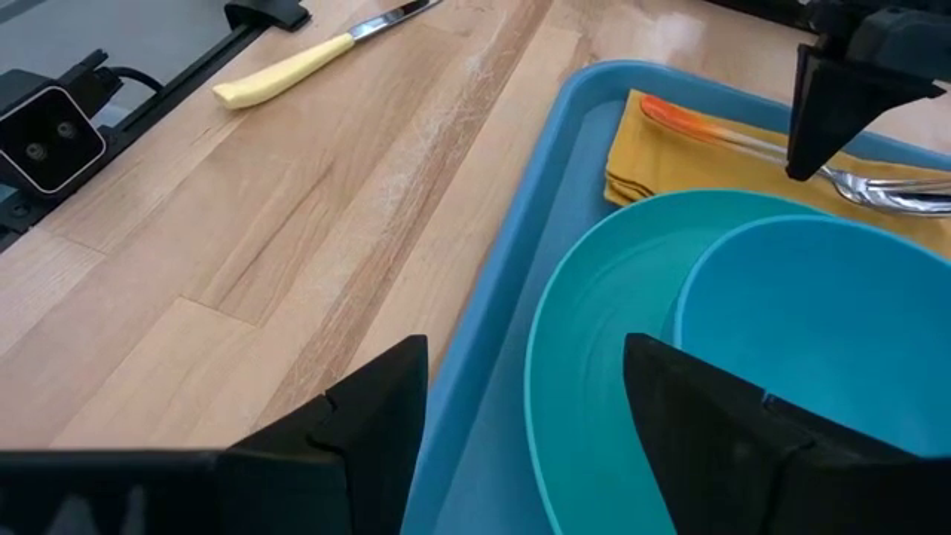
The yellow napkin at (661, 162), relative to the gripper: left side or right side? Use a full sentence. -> Measured against the claw, the yellow napkin at (661, 162) lies right.
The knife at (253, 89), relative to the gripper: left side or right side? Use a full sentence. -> Measured against the claw, the knife at (253, 89) lies left.
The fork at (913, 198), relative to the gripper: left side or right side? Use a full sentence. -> Measured against the claw, the fork at (913, 198) lies right.
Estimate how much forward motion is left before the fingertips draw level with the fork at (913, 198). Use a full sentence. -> Ignoring sideways offset, the fork at (913, 198) is ahead of the fingertips along the gripper's axis by 208mm.
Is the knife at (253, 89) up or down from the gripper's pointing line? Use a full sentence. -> For pointing at the knife at (253, 89), the required vertical shift in the gripper's frame is up.
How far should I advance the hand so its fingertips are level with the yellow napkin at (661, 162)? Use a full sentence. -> Along where the gripper points, the separation between its tips and the yellow napkin at (661, 162) is 223mm.
